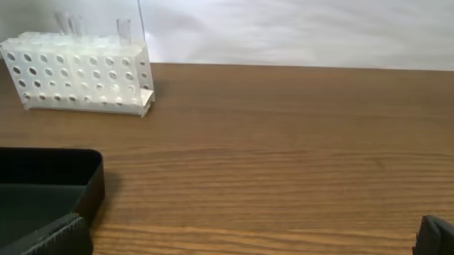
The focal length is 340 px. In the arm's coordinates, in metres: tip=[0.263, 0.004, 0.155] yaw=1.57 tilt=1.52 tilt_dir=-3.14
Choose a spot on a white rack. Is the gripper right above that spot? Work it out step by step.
White rack: at (78, 76)
Going straight down, the gripper lands: below the image
Error right in the image ≈ -0.237 m
Error up in the image ≈ 0.347 m
Image right, in the arm's axes = (cos(yaw), sin(yaw)) = (cos(1.57), sin(1.57)) = (0.001, 1.000)
Image up, in the arm's axes = (-sin(yaw), cos(yaw)) = (-1.000, 0.001)
Move = error right × image right + error up × image up = -0.237 × (0.001, 1.000) + 0.347 × (-1.000, 0.001) = (-0.347, -0.237) m
Goal = tip + move = (0.263, 0.004) + (-0.347, -0.237) = (-0.084, -0.233) m
Length of the move = √((-0.347)² + (-0.237)²) = 0.420 m
Lined up (within 0.02 m)? 0.420 ≥ 0.02, so no
